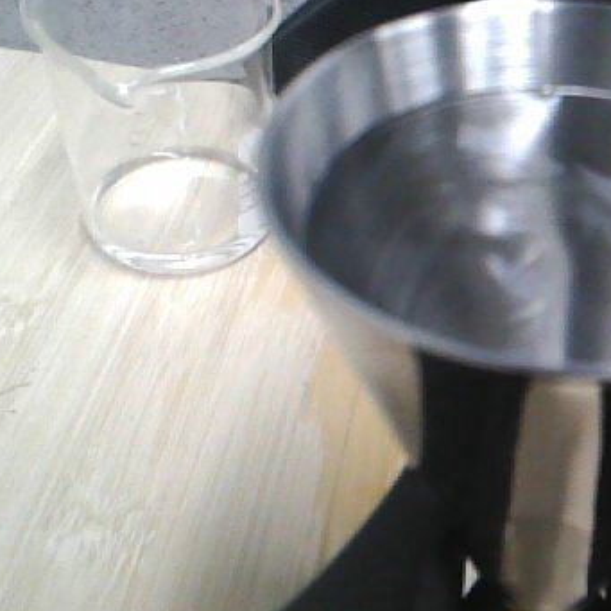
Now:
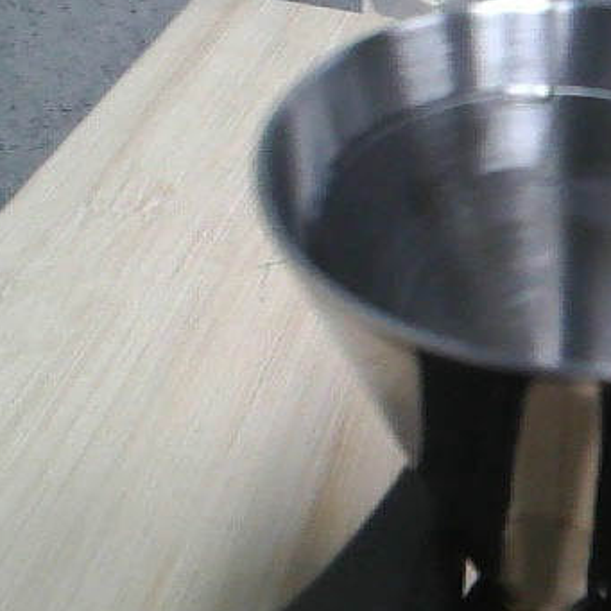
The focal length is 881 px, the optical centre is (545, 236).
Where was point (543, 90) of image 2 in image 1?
moved
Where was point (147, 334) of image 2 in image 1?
out of view
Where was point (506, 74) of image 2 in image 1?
moved
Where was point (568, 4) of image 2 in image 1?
moved
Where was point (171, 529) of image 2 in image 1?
out of view
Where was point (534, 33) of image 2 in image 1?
moved
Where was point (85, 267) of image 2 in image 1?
out of view
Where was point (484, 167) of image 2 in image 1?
moved
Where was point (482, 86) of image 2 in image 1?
moved
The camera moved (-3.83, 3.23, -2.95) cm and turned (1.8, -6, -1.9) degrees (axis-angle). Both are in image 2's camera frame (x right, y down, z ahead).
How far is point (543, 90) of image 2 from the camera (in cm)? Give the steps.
Same point in image 1: it moved, so can't triangulate
Estimated depth ≈ 10.3 cm
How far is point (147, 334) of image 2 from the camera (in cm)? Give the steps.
Same point in image 1: out of view, so can't triangulate
Estimated depth ≈ 19.0 cm
